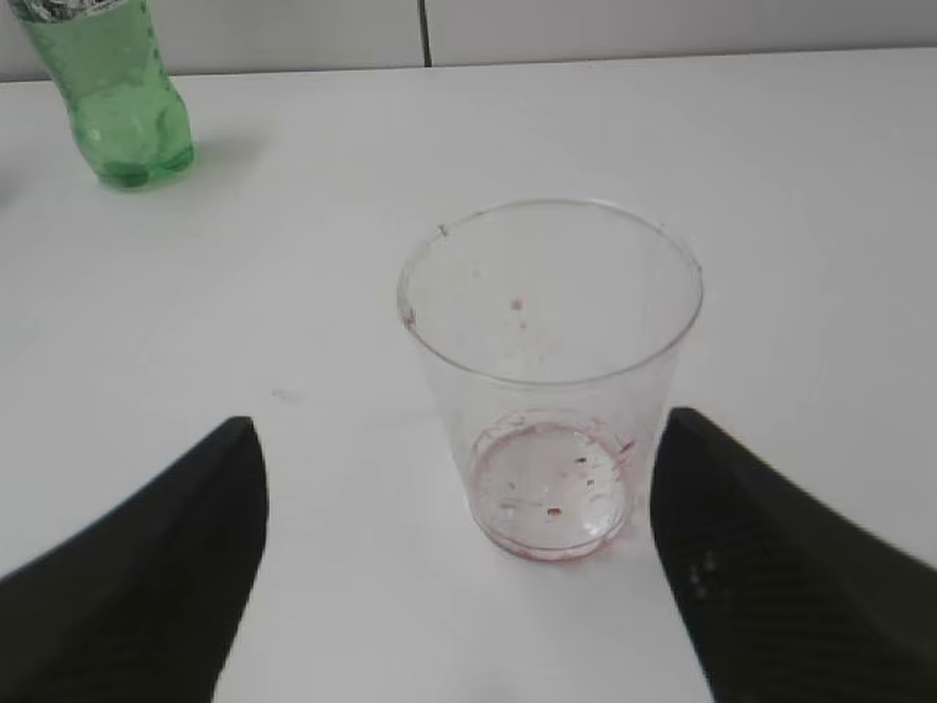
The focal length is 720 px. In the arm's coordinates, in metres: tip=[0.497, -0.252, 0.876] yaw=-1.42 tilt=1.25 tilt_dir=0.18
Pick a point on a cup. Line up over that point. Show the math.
Cup: pixel (548, 311)
Going straight down, the gripper lands at: (495, 701)
Offset right in the image ≈ 0.025 m
Offset up in the image ≈ 0.097 m
Image right, in the arm's axes = (cos(yaw), sin(yaw)) = (cos(-1.42), sin(-1.42)) = (0.150, -0.989)
Image up, in the arm's axes = (-sin(yaw), cos(yaw)) = (0.989, 0.150)
Move = offset right × image right + offset up × image up = 0.025 × (0.150, -0.989) + 0.097 × (0.989, 0.150) = (0.100, -0.010) m
New position = tip + move = (0.497, -0.252) + (0.100, -0.010) = (0.597, -0.262) m
Length of the move = √(0.100² + (-0.010)²) = 0.100 m
Lined up before moving (within 0.02 m)? 0.100 ≥ 0.02, so no
